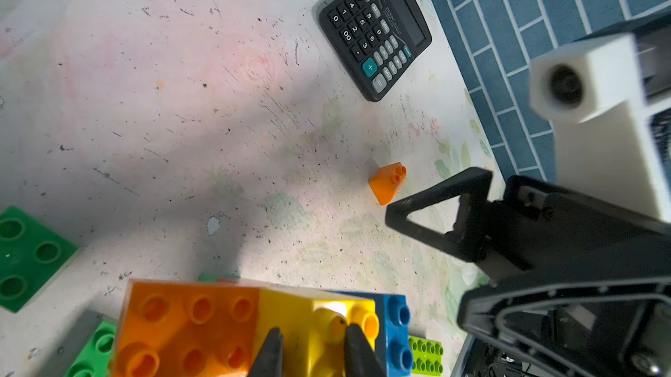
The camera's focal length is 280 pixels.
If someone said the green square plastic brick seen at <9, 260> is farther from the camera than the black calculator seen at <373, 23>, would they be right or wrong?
Wrong
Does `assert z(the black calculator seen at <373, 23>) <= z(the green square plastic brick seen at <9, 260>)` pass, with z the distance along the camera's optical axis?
No
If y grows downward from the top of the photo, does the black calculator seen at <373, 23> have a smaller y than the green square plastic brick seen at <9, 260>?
Yes
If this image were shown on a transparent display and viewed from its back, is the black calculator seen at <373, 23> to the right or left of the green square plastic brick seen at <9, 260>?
Left
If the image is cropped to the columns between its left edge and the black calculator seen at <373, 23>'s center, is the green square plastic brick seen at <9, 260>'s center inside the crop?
Yes
